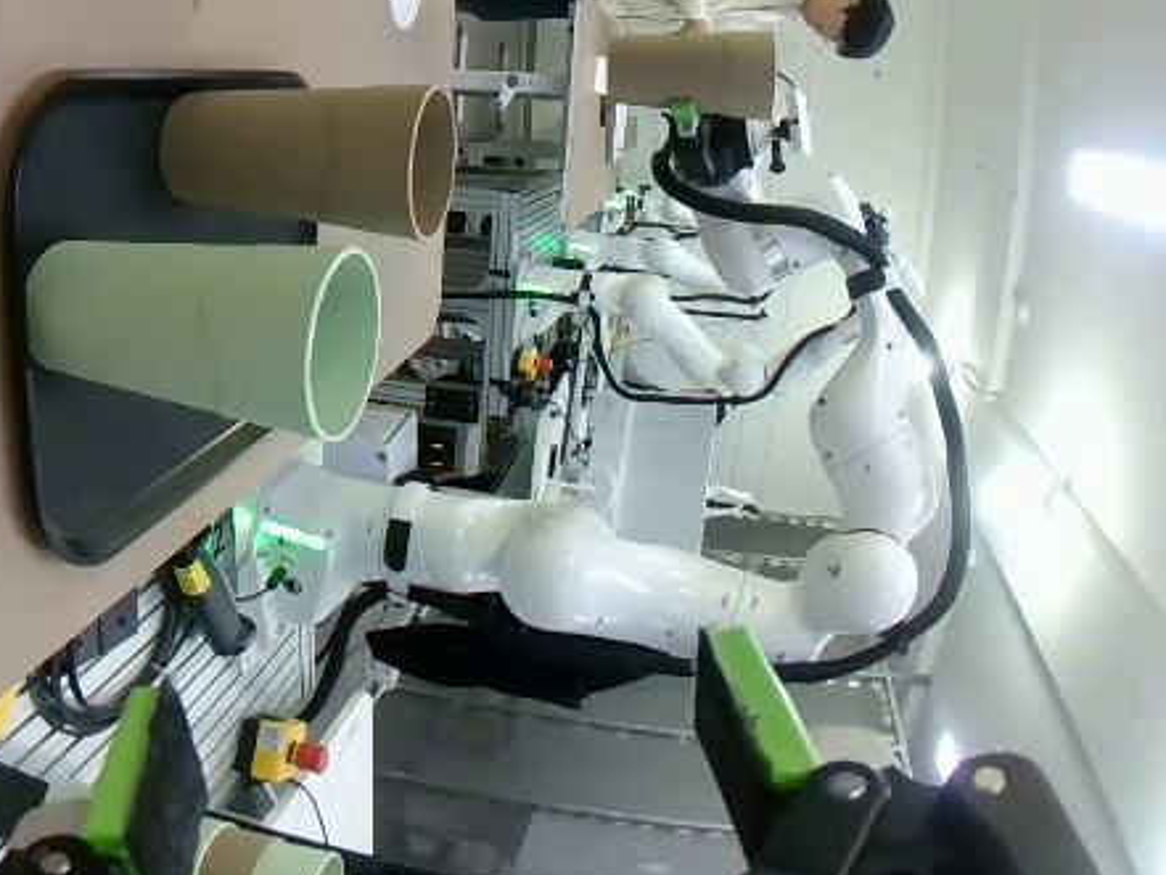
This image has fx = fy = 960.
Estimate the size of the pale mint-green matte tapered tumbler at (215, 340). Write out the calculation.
Actual size ≈ 16.8 cm
Edges: (31, 336), (377, 345)
Size in pixels = √((377 − 31)² + (345 − 336)²) = 346 px
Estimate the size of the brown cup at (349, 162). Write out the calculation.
Actual size ≈ 16.7 cm
Edges: (162, 162), (453, 162)
Size in pixels = 453 − 162 = 291 px
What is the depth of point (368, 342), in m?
0.456
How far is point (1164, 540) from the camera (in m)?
2.227
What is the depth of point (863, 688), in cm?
387.8
